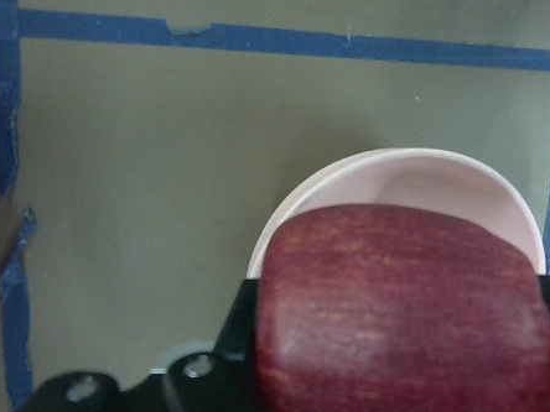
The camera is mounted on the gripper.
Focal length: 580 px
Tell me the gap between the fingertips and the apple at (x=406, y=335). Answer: Close to 4.3 cm.
